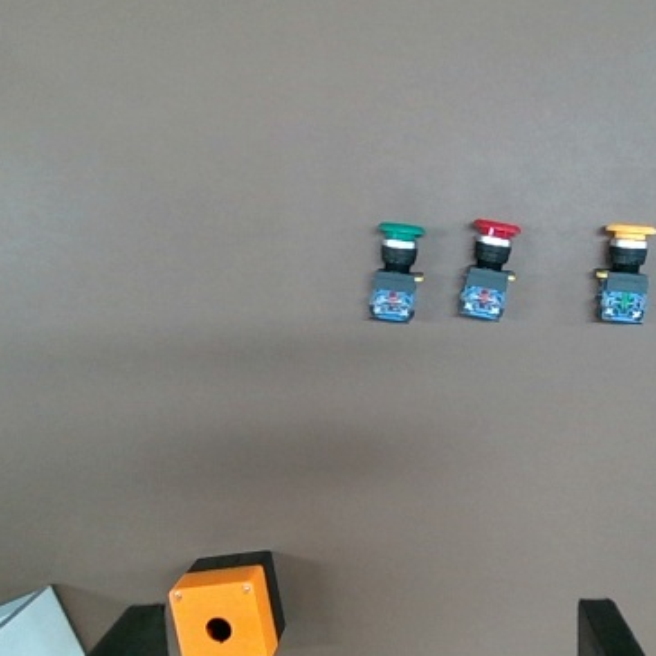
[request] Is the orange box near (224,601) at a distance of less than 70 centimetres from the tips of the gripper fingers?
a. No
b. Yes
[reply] b. Yes
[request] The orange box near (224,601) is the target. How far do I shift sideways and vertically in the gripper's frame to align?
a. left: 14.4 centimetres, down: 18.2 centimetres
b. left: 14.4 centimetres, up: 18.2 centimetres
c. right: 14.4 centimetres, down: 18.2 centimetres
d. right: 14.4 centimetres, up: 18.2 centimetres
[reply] a. left: 14.4 centimetres, down: 18.2 centimetres
